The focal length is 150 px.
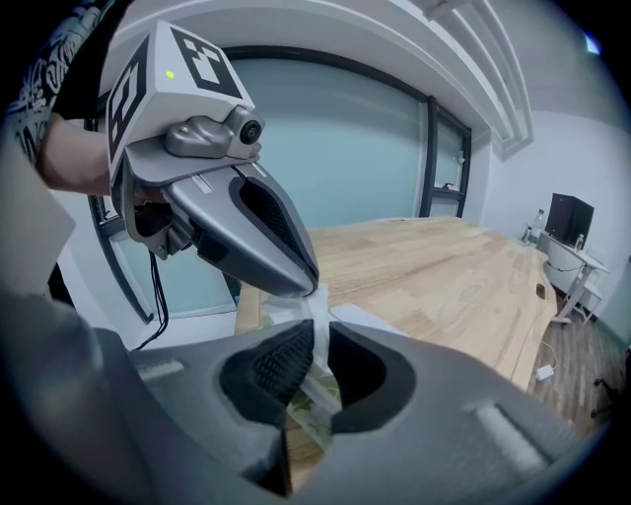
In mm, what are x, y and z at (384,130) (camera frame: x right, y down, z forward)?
(490, -883, 901)

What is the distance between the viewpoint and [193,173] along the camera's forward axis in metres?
0.07

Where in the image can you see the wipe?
(318,321)

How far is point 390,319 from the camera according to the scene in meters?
0.20

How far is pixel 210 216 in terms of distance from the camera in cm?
7.6

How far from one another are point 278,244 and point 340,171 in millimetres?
1002

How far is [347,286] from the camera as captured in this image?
0.912 feet

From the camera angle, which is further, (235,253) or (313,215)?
(313,215)

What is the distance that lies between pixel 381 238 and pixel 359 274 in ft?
0.84

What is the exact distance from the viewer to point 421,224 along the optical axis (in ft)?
2.25

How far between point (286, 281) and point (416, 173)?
156.9 cm

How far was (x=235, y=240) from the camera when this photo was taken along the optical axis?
85 millimetres

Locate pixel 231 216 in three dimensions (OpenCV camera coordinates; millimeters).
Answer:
(-58, -21, 89)

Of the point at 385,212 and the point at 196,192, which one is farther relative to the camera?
the point at 385,212

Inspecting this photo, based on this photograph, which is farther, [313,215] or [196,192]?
[313,215]

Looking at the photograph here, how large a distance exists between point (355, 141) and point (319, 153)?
0.913ft

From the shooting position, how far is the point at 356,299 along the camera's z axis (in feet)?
0.80

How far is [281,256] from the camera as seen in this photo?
104 millimetres
